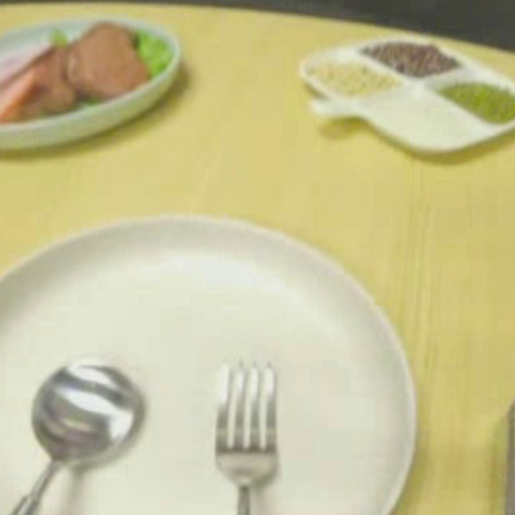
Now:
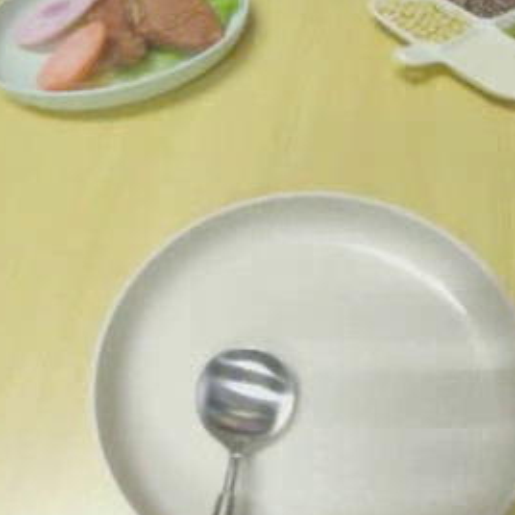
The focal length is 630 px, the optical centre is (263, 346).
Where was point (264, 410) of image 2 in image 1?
[97, 422]
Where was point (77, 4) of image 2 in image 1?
[26, 58]
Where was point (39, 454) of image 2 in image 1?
out of view
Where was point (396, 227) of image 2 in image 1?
[275, 251]
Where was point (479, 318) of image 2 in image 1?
[352, 339]
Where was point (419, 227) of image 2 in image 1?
[298, 250]
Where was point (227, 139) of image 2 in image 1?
[132, 177]
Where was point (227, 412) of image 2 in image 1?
[59, 421]
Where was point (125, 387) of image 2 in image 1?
out of view
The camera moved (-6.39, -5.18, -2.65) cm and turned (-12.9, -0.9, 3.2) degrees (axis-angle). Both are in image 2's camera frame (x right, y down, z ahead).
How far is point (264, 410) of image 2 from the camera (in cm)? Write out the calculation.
Match in image 1: (97, 422)
Lens distortion: too large to triangulate
Depth: about 28.5 cm
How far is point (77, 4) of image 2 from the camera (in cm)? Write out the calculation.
Match in image 1: (26, 58)
Lens distortion: too large to triangulate
Depth: about 41.4 cm
